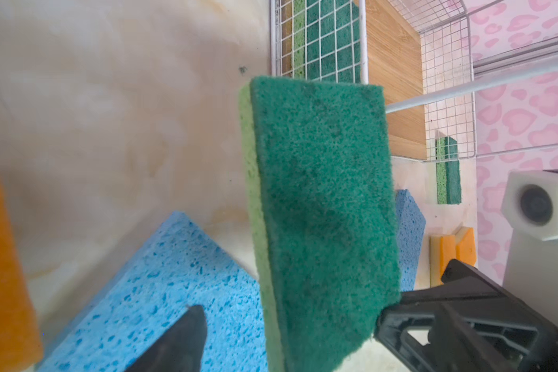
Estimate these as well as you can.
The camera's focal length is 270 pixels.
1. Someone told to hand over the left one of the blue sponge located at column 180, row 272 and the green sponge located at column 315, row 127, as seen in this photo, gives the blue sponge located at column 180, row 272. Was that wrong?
no
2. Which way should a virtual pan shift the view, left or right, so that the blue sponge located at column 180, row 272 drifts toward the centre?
left
